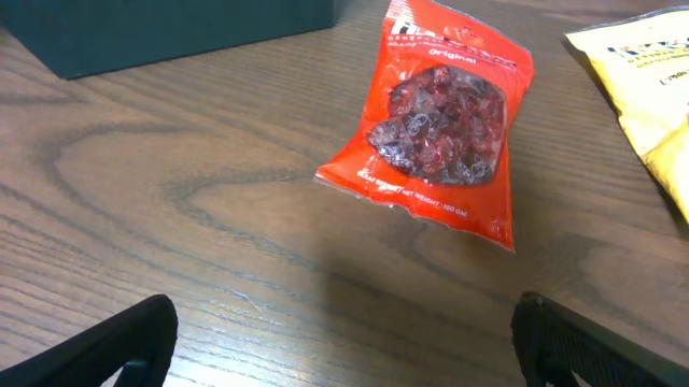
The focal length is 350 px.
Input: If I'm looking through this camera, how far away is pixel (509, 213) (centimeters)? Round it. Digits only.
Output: 19
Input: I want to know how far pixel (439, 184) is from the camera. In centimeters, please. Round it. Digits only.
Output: 19
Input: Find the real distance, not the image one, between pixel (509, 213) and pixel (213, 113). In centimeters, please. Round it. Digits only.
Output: 20
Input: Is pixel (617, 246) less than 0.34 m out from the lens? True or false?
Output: true
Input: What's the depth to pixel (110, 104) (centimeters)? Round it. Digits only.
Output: 24
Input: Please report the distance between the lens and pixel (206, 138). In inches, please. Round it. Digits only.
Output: 9
